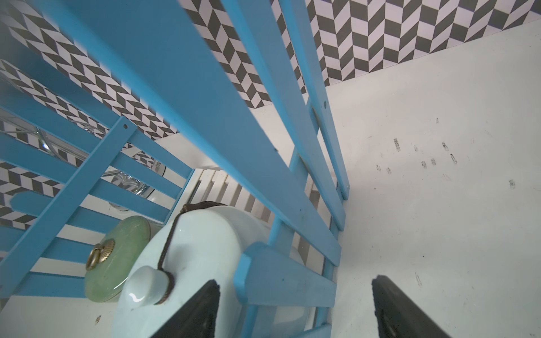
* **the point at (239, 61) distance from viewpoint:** 13.5 inches
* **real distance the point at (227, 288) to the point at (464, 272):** 8.5 inches
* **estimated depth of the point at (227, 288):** 4.0 inches
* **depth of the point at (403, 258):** 7.7 inches
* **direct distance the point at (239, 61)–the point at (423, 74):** 12.2 inches
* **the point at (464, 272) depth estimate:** 7.0 inches
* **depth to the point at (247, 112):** 2.6 inches
